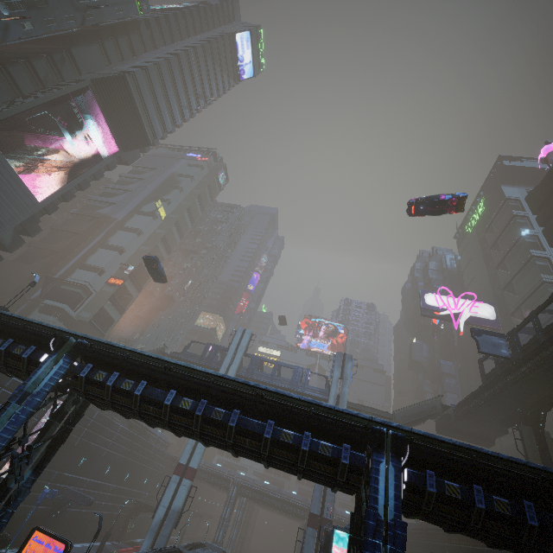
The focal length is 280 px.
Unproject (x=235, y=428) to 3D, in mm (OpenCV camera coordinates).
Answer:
(-1487, 5493, 10016)

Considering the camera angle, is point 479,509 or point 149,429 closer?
point 479,509

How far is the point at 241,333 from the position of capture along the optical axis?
3916 cm

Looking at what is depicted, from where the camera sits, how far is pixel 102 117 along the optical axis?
55.0 m

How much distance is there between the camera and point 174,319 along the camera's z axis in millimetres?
70312

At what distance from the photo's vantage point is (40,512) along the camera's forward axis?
89.1ft

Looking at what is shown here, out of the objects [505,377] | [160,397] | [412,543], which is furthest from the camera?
[412,543]

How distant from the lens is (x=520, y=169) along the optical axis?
61281mm

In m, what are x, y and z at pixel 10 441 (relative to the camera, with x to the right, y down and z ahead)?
(-10.72, 6.68, 11.16)

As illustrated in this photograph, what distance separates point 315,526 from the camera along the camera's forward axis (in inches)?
996

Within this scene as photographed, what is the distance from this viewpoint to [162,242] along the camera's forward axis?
64.0 metres

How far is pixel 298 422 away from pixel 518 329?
82.6 ft

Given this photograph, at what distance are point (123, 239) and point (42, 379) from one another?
52.0 m

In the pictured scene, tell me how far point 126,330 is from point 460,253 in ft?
297

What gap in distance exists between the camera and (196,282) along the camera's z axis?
254 feet

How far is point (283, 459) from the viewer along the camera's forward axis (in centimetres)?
968

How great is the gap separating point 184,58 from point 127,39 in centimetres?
850

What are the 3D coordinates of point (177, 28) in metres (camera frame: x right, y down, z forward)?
(-18.90, -47.28, 52.81)

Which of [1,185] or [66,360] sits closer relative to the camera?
[66,360]

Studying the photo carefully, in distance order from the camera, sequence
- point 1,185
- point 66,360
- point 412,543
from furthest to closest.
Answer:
point 412,543, point 1,185, point 66,360

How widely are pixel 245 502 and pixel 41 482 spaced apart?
159 feet

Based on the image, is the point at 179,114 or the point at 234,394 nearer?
the point at 234,394

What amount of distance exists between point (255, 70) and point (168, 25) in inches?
894
